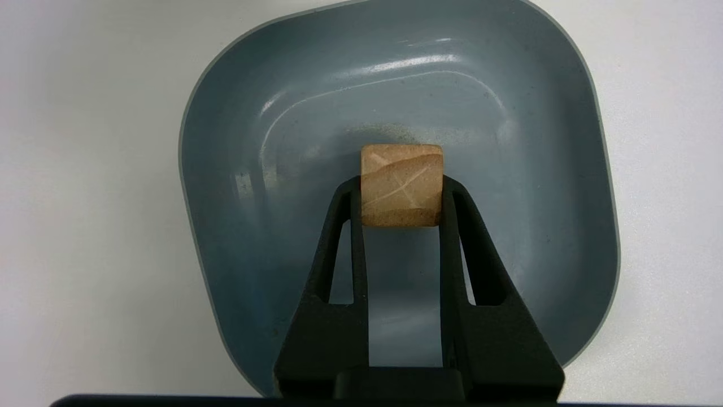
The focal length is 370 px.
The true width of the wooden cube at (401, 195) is 24 millimeters.
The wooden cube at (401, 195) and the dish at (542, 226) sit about 62 millimeters from each other.
